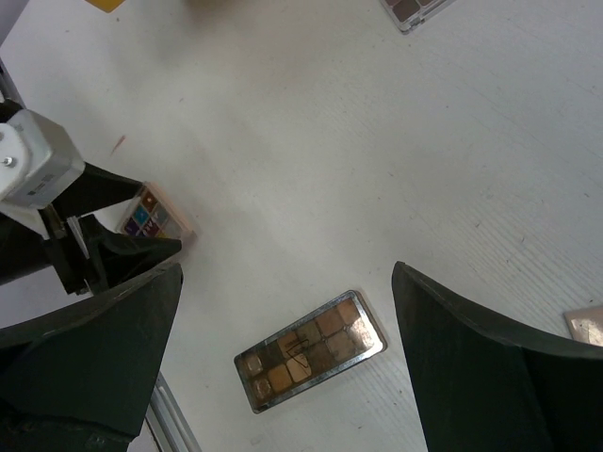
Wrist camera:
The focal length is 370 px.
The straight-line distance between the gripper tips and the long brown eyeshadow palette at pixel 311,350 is 6.9 in.
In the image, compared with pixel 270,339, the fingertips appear higher.
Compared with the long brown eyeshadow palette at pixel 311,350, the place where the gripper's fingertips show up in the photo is higher.
